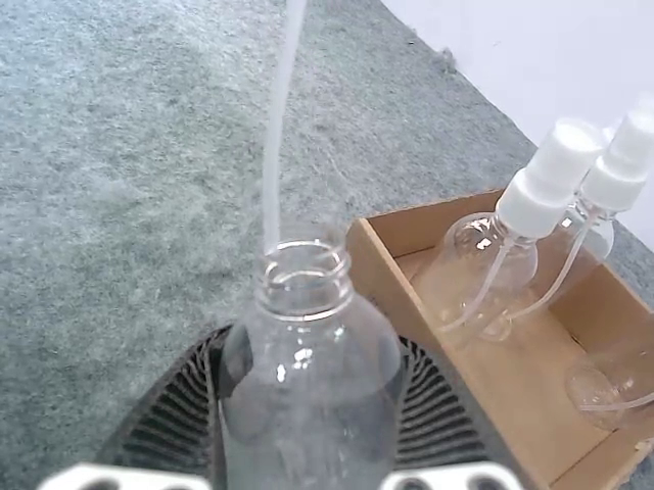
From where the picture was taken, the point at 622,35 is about 17.9 inches away.
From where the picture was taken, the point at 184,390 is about 3.8 inches away.
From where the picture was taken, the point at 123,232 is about 10.9 inches away.
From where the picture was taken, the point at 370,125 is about 18.1 inches away.
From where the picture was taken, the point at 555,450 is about 11.3 inches away.
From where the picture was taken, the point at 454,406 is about 3.7 inches away.
